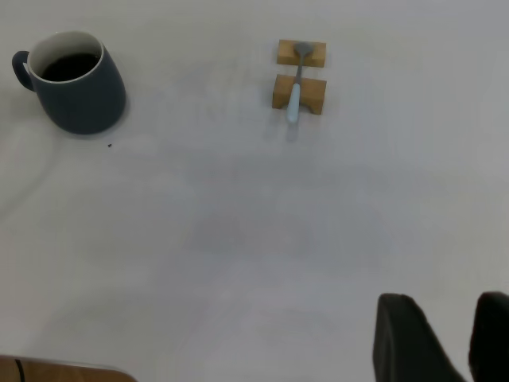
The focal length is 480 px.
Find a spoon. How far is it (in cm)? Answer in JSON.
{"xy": [303, 48], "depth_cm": 62.6}
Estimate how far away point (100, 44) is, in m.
0.524
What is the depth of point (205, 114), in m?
0.582
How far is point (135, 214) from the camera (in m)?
0.516
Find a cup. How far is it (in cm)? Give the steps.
Location: (85, 103)
Opposite edges: (40, 101), (114, 64)
Size in pixels = sqrt((114 - 40)**2 + (101 - 64)**2) = 83 px
True size ~ 8.8 cm
Depth = focal length * true size / size in pixels = 480 * 8.8 / 83 = 50.9 cm
